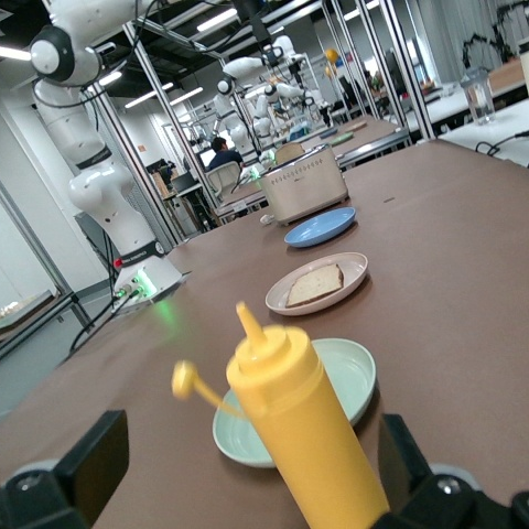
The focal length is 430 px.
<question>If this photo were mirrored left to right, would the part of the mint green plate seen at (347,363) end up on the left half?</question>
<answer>yes</answer>
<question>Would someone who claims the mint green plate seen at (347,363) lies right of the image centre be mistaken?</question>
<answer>no</answer>
